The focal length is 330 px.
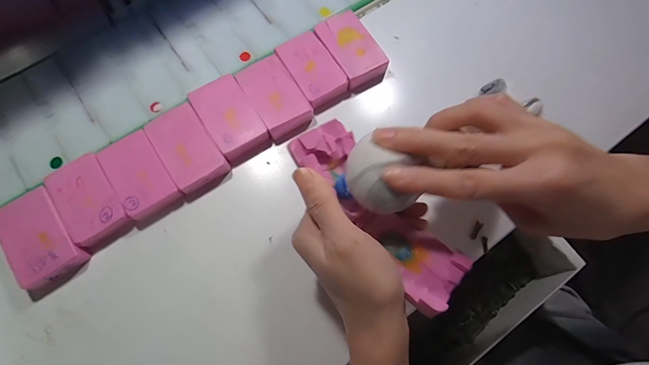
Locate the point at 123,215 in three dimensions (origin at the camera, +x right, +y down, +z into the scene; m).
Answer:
(-0.161, 0.026, 0.262)

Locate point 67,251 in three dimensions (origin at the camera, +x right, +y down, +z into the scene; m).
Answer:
(-0.198, 0.054, 0.253)

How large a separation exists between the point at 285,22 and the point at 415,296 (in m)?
0.281

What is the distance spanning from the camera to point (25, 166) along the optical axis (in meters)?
0.281

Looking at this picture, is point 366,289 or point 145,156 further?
point 145,156

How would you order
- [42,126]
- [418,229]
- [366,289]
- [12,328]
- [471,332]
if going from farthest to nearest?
[471,332] → [42,126] → [12,328] → [418,229] → [366,289]

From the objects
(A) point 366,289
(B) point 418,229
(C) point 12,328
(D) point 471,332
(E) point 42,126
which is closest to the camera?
(A) point 366,289

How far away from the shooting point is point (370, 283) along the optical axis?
180 mm

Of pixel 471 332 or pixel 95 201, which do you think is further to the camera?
pixel 471 332

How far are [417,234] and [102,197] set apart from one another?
24.8cm

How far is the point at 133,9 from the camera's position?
339 mm

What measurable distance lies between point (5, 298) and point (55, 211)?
78 millimetres

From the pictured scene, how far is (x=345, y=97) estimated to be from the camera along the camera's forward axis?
1.049 feet

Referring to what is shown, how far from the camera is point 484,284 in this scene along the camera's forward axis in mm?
353

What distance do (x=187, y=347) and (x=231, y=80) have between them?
22.7 centimetres

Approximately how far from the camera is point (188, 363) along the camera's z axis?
9.94 inches

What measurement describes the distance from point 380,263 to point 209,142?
7.18 inches

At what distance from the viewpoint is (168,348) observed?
0.836 ft

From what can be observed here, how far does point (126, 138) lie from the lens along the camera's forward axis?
280 mm

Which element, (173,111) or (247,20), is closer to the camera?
(173,111)

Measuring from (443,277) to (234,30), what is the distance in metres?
0.295

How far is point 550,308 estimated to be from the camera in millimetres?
395

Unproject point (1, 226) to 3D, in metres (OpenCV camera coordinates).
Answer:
(-0.253, 0.034, 0.256)
